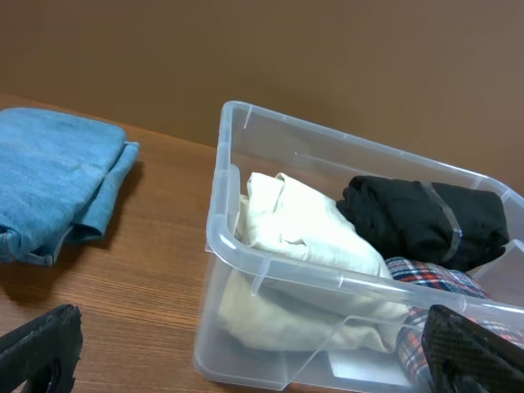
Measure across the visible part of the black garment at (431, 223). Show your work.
True size ≈ 17.8 cm
Edges: (338, 207), (508, 237)
Size in the image = √((508 − 338)² + (237 − 207)²) = 173 px
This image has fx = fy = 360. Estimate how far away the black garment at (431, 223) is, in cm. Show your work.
Distance from the camera = focal length × true size ÷ size in the image = 360 × 17.8 ÷ 173 = 37.0 cm
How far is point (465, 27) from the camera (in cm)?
52.7
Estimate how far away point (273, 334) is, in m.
0.229
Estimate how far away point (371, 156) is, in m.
0.437
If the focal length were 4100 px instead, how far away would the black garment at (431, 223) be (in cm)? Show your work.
Distance from the camera = focal length × true size ÷ size in the image = 4100 × 17.8 ÷ 173 = 421.8 cm
